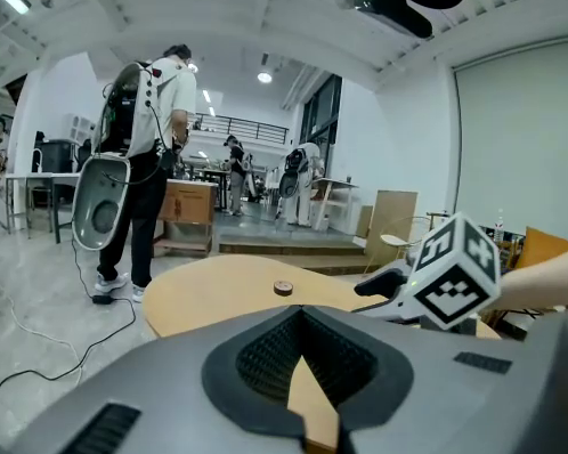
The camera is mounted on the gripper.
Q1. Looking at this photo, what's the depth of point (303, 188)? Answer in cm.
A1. Around 265.4 cm.

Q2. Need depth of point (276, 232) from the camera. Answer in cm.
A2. Around 214.0 cm.

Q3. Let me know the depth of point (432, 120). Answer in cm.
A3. Around 126.8 cm.

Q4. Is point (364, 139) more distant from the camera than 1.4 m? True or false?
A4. True.

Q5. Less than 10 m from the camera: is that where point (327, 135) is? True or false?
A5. True.

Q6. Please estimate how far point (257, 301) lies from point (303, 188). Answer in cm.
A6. Around 239.9 cm.

